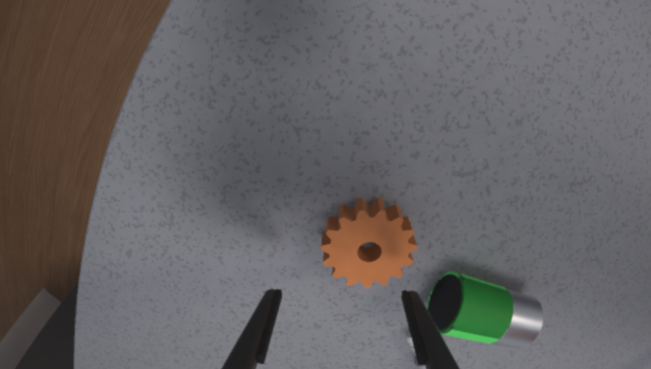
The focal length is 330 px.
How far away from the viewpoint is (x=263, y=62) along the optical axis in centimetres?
12.6

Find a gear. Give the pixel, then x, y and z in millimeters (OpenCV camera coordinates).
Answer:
(365, 229), at (17, 20, 142)

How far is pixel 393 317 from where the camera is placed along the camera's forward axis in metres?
0.180

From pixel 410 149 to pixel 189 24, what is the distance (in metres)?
0.108

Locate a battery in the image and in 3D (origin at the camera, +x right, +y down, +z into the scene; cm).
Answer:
[484, 311], at (7.6, 6.1, 13.9)

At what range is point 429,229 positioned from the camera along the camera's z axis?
155 mm

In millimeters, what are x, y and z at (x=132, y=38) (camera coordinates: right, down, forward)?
(-491, -370, 693)

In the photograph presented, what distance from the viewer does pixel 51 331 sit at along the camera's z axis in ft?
2.158

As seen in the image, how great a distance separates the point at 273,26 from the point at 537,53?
4.39 inches

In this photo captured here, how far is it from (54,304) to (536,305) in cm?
170.6

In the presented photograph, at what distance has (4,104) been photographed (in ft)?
2.479

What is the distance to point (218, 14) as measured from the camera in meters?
0.118

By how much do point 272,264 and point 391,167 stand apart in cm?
7.8

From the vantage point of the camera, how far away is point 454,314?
0.140 metres

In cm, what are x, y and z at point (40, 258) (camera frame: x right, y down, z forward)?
(-121.0, 28.6, 102.4)

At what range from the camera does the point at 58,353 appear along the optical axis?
626mm
